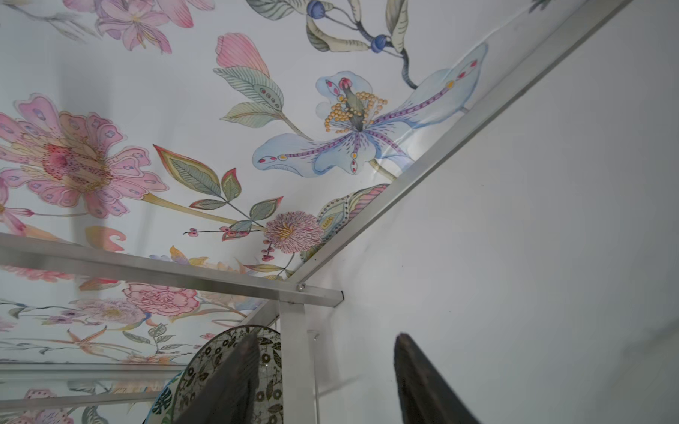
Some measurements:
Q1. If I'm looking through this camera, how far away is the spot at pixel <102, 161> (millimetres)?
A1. Roughly 245 millimetres.

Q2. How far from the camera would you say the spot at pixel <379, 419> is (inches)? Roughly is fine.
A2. 8 inches.

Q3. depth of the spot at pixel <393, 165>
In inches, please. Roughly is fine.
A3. About 12 inches from the camera.

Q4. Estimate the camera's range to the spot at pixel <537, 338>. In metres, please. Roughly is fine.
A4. Roughly 0.15 metres.

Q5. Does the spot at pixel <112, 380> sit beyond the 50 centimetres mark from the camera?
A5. yep

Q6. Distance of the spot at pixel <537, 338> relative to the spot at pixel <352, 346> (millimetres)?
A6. Roughly 156 millimetres.

